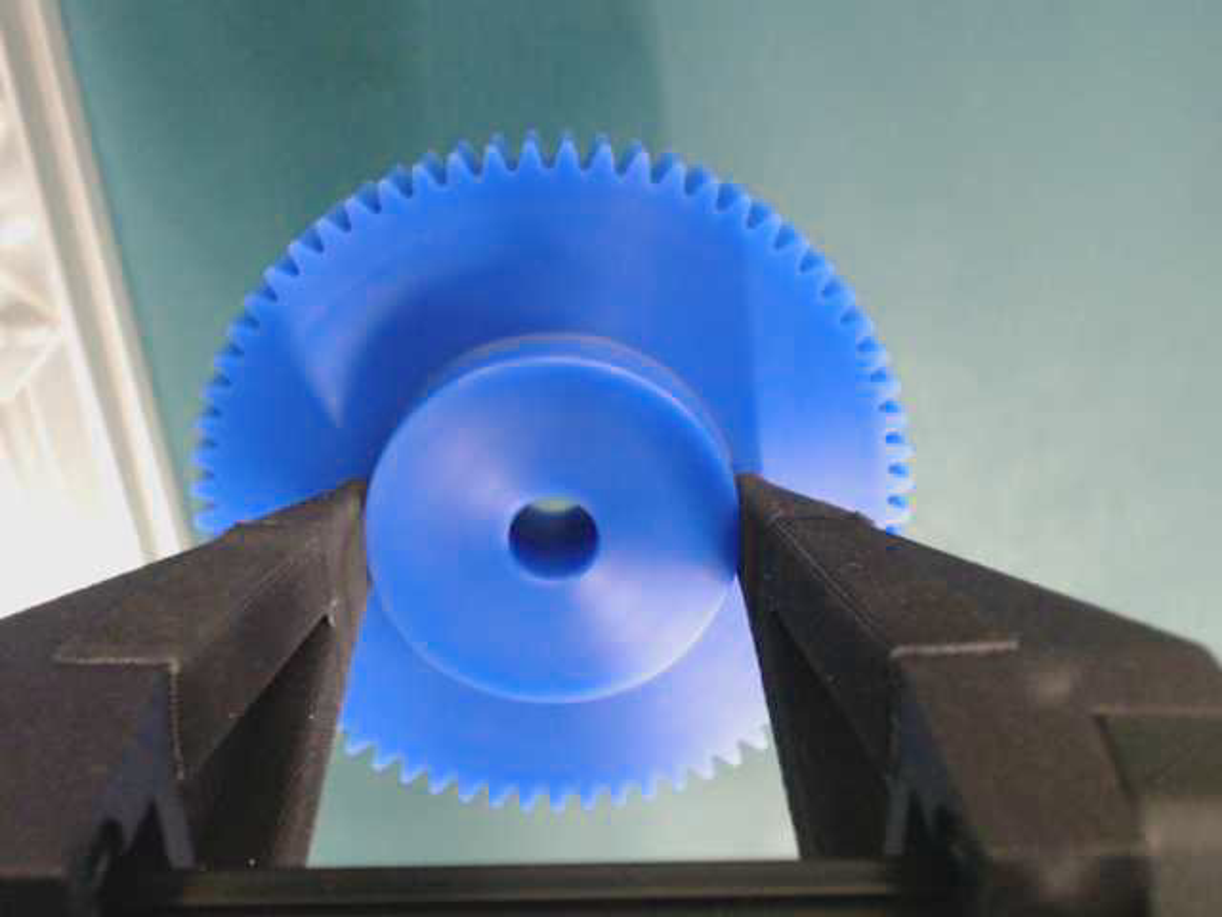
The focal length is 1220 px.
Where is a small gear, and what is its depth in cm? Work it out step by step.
Location: (550, 537)
Edges: (376, 183), (746, 742)
Size in the image = √((746 - 376)² + (742 - 183)²) = 670 px
Real size ≈ 9.4 cm
Depth = focal length · real size / size in the image = 1220 · 9.4 / 670 = 17.1 cm
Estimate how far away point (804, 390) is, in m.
0.166
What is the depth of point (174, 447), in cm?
25.8
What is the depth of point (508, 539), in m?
0.159
